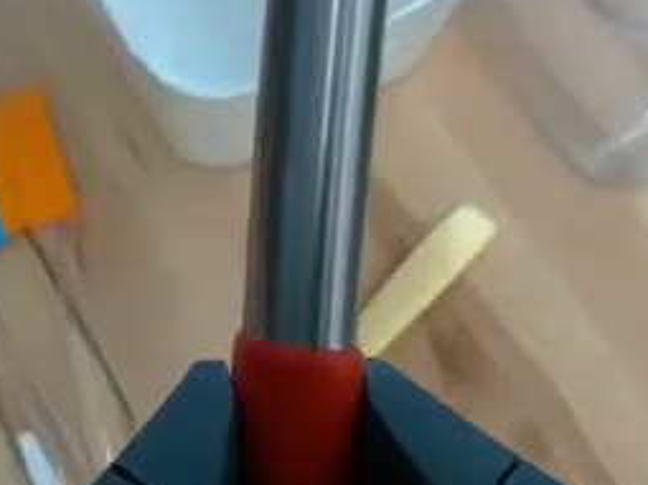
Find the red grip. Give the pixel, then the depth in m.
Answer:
(296,417), 0.091 m

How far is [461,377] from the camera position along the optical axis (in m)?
0.328

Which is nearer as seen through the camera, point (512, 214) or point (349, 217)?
point (349, 217)

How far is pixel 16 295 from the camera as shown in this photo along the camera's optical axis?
0.315m

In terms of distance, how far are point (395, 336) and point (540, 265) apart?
70 mm

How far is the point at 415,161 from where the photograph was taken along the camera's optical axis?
35.5 centimetres

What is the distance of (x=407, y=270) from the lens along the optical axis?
32.9 centimetres

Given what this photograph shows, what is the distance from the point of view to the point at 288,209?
3.64 inches

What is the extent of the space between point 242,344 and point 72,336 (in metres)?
0.237

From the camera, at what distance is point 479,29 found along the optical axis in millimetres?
379

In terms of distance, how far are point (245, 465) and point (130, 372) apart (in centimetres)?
23.1

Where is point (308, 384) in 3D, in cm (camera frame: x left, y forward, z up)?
(0.2, 9.1, -1.6)

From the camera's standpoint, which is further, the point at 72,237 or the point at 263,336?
the point at 72,237

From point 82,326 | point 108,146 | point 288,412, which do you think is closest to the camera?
point 288,412

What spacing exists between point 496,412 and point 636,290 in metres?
0.078

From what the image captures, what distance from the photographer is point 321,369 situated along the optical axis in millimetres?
92

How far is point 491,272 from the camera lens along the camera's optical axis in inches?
13.49

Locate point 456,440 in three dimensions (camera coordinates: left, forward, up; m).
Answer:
(-0.013, 0.083, -0.019)
